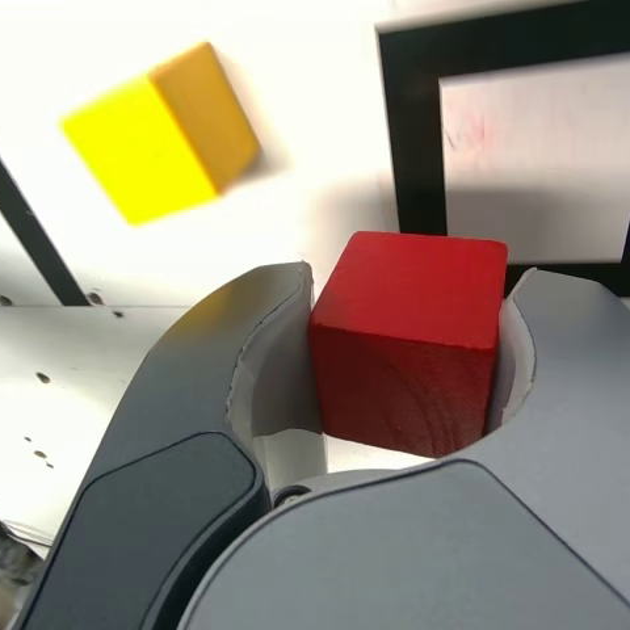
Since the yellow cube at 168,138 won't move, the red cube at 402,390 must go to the left in the image to meet it.
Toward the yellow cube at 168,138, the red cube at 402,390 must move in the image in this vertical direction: up.
